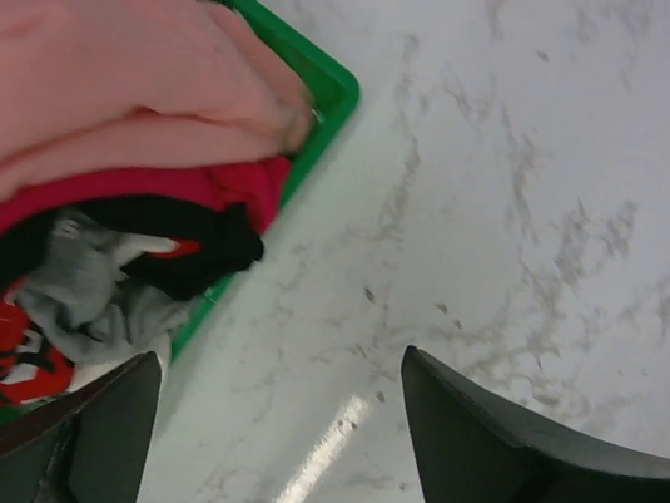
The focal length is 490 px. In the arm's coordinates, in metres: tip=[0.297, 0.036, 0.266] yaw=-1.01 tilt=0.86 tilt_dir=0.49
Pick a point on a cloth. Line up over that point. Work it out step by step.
Cloth: pixel (5, 94)
Going straight down, the gripper lands at: (256, 320)
Gap right in the picture ≈ -0.105 m
Gap up in the picture ≈ 0.102 m
Picture right, in the arm's axes = (cos(yaw), sin(yaw)) = (cos(-1.01), sin(-1.01)) = (0.532, -0.847)
Picture up, in the arm's axes = (-sin(yaw), cos(yaw)) = (0.847, 0.532)
Move = gap right * picture right + gap up * picture up = -0.105 * (0.532, -0.847) + 0.102 * (0.847, 0.532) = (0.031, 0.143) m
Target = tip + move = (0.297, 0.036) + (0.031, 0.143) = (0.328, 0.179) m
Length of the move = sqrt(0.031^2 + 0.143^2) = 0.146 m
Lined up before the move (within 0.02 m)? 0.146 >= 0.02, so no
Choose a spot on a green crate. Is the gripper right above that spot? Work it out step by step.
Green crate: pixel (333, 87)
Going straight down, the gripper lands at: (256, 320)
Gap right in the picture ≈ 0.055 m
Gap up in the picture ≈ 0.168 m
Picture right, in the arm's axes = (cos(yaw), sin(yaw)) = (cos(-1.01), sin(-1.01)) = (0.532, -0.847)
Picture up, in the arm's axes = (-sin(yaw), cos(yaw)) = (0.847, 0.532)
Move = gap right * picture right + gap up * picture up = 0.055 * (0.532, -0.847) + 0.168 * (0.847, 0.532) = (0.172, 0.043) m
Target = tip + move = (0.297, 0.036) + (0.172, 0.043) = (0.469, 0.079) m
Length of the move = sqrt(0.172^2 + 0.043^2) = 0.177 m
Lined up (within 0.02 m)? 0.177 >= 0.02, so no
